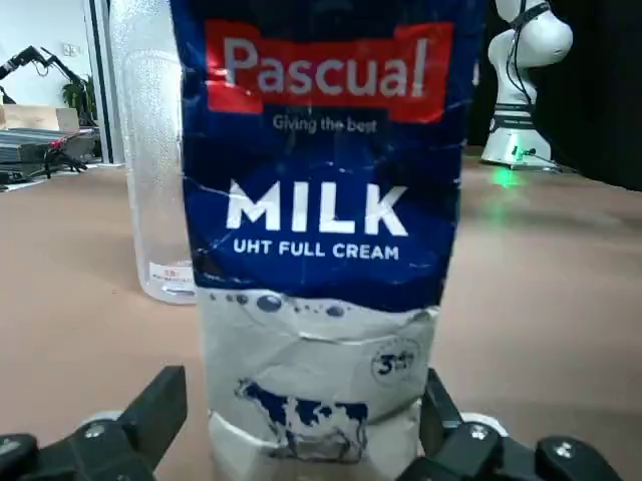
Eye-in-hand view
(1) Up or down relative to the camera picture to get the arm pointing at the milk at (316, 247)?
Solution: up
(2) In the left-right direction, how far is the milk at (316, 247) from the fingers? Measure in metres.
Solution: right by 0.008 meters
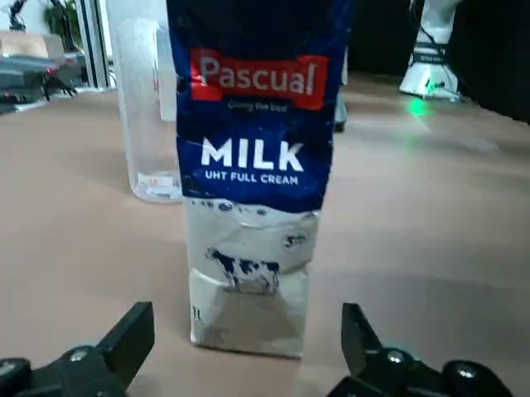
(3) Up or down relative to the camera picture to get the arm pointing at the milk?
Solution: up
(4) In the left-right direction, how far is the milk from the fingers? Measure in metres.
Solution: right by 0.004 meters
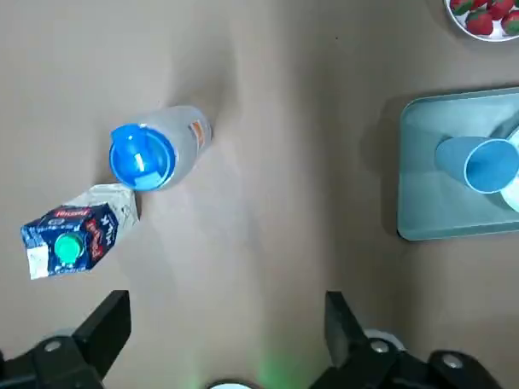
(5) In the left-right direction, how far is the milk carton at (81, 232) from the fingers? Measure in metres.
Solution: left by 0.201 meters
